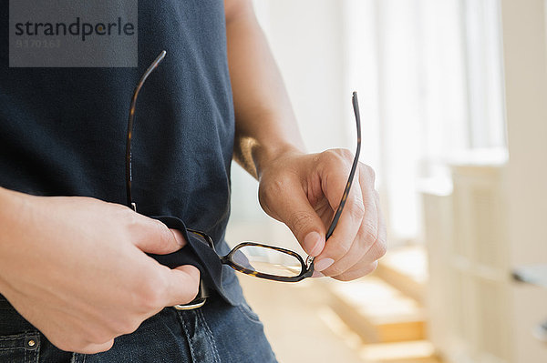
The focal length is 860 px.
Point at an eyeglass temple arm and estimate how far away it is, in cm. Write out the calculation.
Position in the image: (351, 174)
Endpoints: (311, 267), (356, 94)
Apparent span = sqrt((356 - 311)**2 + (267 - 94)**2) = 179 px
Actual span ~ 12.5 cm
Distance from the camera = focal length * actual span / apparent span = 860 * 12.5 / 179 = 60.1 cm
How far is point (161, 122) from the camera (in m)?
0.638
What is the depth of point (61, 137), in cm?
60.3
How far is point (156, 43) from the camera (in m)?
0.633
